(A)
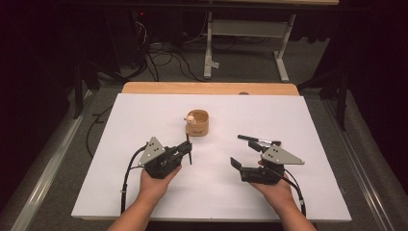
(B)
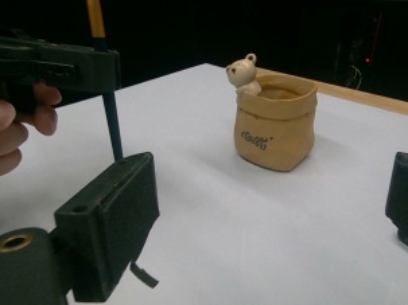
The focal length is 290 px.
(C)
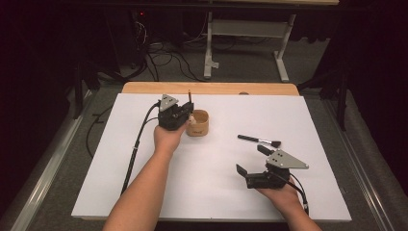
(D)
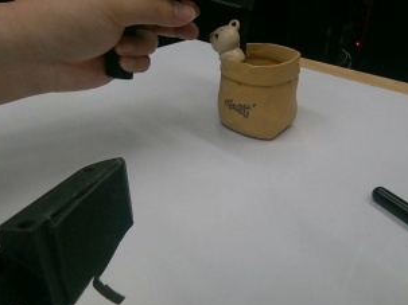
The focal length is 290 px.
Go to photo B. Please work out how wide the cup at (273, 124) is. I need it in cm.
About 7.5 centimeters
